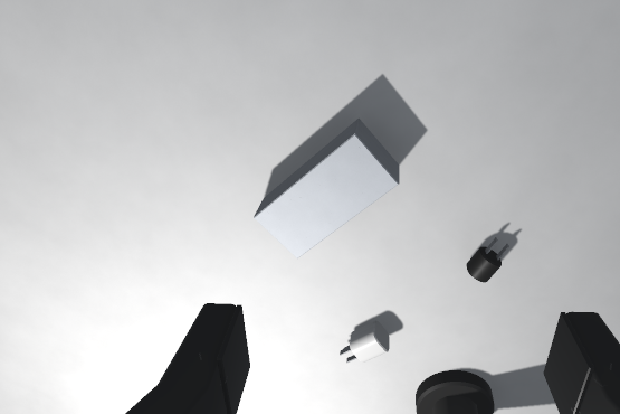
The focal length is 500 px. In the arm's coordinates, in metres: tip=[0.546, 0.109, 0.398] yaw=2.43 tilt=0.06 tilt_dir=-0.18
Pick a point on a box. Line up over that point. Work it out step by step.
Box: at (328, 189)
Going straight down, the gripper lands at: (402, 78)
Error right in the image ≈ -0.056 m
Error up in the image ≈ -0.080 m
Image right, in the arm's axes = (cos(yaw), sin(yaw)) = (cos(2.43), sin(2.43)) = (-0.757, 0.653)
Image up, in the arm's axes = (-sin(yaw), cos(yaw)) = (-0.653, -0.757)
Move = error right × image right + error up × image up = -0.056 × (-0.757, 0.653) + (-0.080) × (-0.653, -0.757) = (0.095, 0.024) m
Goal = tip + move = (0.546, 0.109) + (0.095, 0.024) = (0.641, 0.133) m
Distance to move = √(0.095² + 0.024²) = 0.098 m
Lined up to begin with (within 0.02 m)? 0.098 ≥ 0.02, so no
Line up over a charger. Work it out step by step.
Charger: at (368, 342)
Going straight down, the gripper lands at: (402, 78)
Error right in the image ≈ -0.022 m
Error up in the image ≈ -0.255 m
Image right, in the arm's axes = (cos(yaw), sin(yaw)) = (cos(2.43), sin(2.43)) = (-0.757, 0.653)
Image up, in the arm's axes = (-sin(yaw), cos(yaw)) = (-0.653, -0.757)
Move = error right × image right + error up × image up = -0.022 × (-0.757, 0.653) + (-0.255) × (-0.653, -0.757) = (0.183, 0.179) m
Goal = tip + move = (0.546, 0.109) + (0.183, 0.179) = (0.729, 0.288) m
Distance to move = √(0.183² + 0.179²) = 0.256 m
Lined up to begin with (within 0.02 m)? 0.256 ≥ 0.02, so no
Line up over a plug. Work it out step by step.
Plug: at (485, 262)
Going straight down, the gripper lands at: (402, 78)
Error right in the image ≈ 0.083 m
Error up in the image ≈ -0.153 m
Image right, in the arm's axes = (cos(yaw), sin(yaw)) = (cos(2.43), sin(2.43)) = (-0.757, 0.653)
Image up, in the arm's axes = (-sin(yaw), cos(yaw)) = (-0.653, -0.757)
Move = error right × image right + error up × image up = 0.083 × (-0.757, 0.653) + (-0.153) × (-0.653, -0.757) = (0.037, 0.170) m
Goal = tip + move = (0.546, 0.109) + (0.037, 0.170) = (0.583, 0.279) m
Distance to move = √(0.037² + 0.170²) = 0.174 m
Lined up to begin with (within 0.02 m)? 0.174 ≥ 0.02, so no
